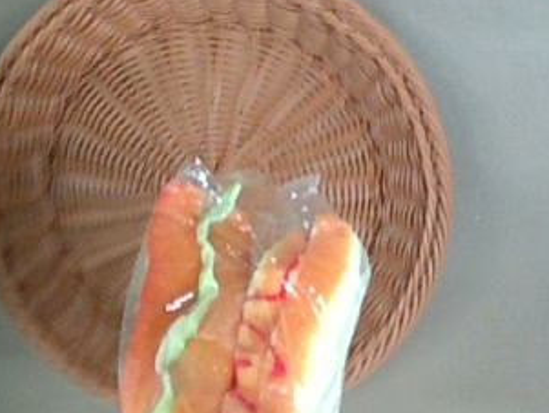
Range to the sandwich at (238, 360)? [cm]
I'd say 15.2cm.

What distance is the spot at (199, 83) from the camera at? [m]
Maybe 0.447m.

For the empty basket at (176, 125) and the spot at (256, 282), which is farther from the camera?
It would be the empty basket at (176, 125).

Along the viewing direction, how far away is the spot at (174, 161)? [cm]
About 45.6cm from the camera.

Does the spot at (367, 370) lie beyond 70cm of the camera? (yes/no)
no

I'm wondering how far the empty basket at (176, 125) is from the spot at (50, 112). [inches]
I get 3.1in.

